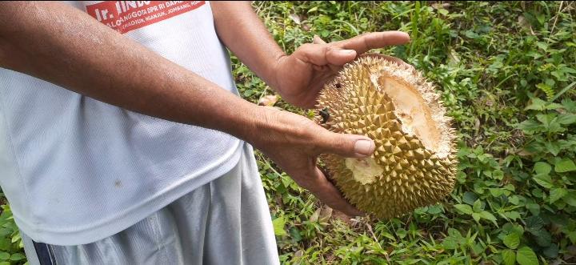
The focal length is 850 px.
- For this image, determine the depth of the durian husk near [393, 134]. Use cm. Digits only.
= 102.9
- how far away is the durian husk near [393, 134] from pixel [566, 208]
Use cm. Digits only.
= 54.8
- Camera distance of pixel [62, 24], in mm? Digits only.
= 838
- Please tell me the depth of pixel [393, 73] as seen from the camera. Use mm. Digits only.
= 1094
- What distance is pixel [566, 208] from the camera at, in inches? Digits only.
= 56.6
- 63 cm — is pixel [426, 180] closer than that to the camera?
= no
